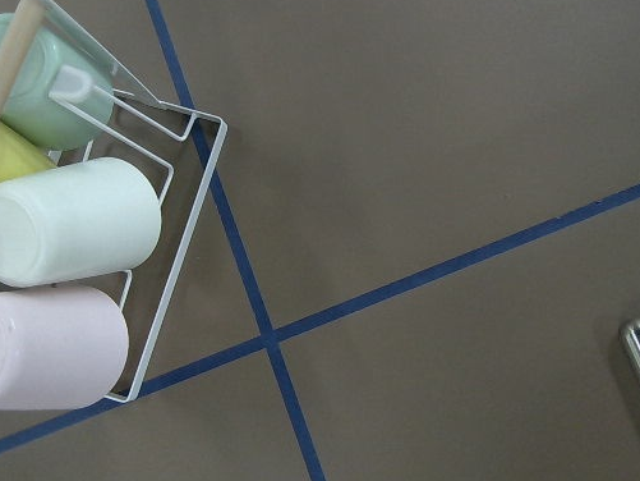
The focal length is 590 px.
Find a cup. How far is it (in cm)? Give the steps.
Position in the image: (45, 347)
Endpoints: (29, 289), (32, 408)
Size in pixels = √((32 - 29)² + (408 - 289)²) = 119 px
Physical size ≈ 6.4 cm
Depth = focal length × physical size / size in pixels = 590 × 6.4 / 119 = 31.7 cm
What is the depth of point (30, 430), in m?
0.45
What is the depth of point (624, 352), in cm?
41.9
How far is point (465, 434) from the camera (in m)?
0.42
